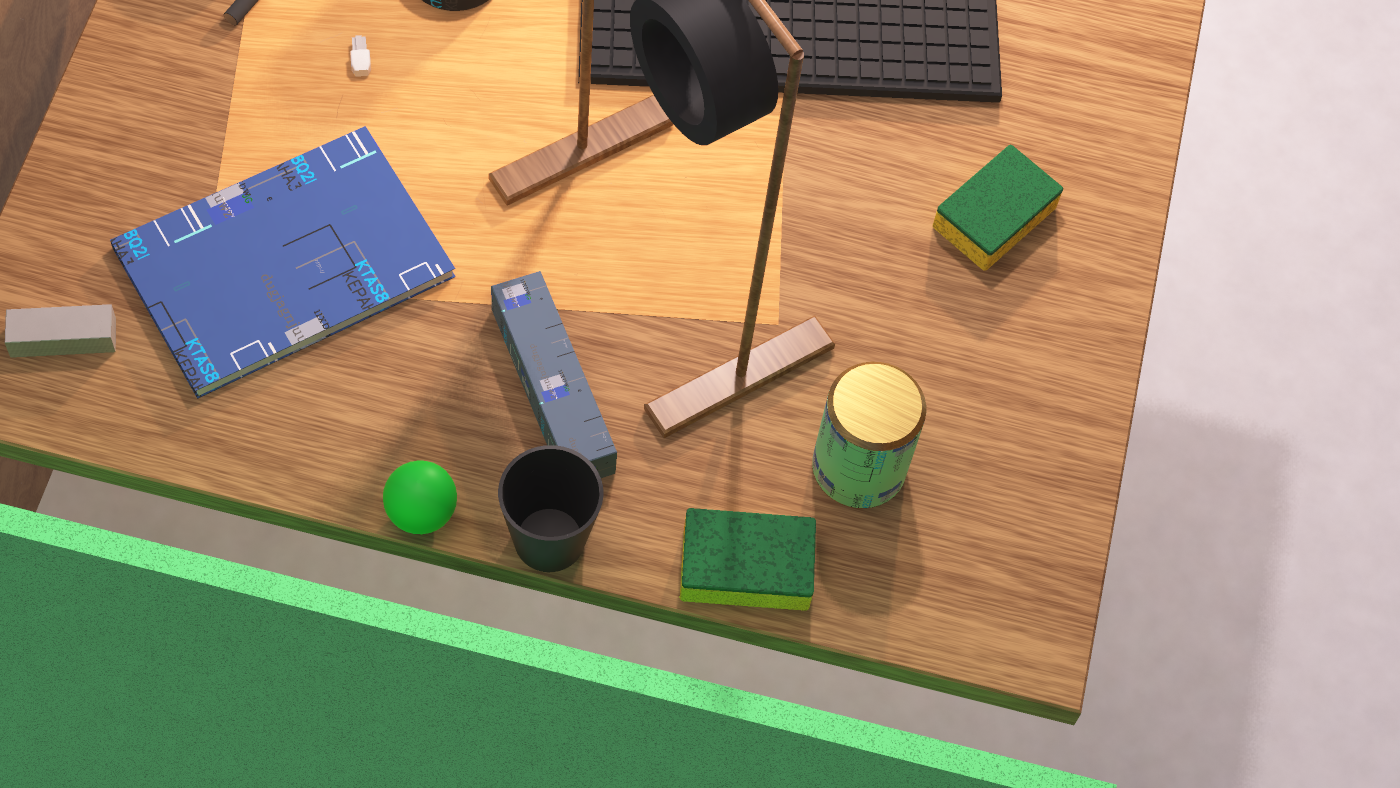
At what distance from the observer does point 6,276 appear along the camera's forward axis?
1888 millimetres

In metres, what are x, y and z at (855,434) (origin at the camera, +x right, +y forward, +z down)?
(0.114, 1.750, 0.030)

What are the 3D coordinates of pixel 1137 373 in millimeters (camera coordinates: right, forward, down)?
(351, 1917, -16)

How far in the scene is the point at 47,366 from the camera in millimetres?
1854

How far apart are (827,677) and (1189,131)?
0.832 meters

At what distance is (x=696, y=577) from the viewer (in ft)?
5.819

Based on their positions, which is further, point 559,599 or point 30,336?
point 559,599

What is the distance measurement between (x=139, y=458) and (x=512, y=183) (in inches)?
14.69

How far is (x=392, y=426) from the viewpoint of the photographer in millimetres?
1850

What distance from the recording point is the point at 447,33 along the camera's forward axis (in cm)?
202.3

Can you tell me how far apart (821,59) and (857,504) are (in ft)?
1.347

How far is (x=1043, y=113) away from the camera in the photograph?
2027 mm

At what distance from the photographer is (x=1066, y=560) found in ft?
6.025

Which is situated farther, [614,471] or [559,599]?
[559,599]

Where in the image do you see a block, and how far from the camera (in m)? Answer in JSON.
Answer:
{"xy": [60, 330], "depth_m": 1.841}

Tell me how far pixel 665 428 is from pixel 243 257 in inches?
14.33

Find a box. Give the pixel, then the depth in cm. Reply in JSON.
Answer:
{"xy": [551, 370], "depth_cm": 183.7}

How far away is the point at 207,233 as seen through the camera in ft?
6.239

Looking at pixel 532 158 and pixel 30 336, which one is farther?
pixel 532 158
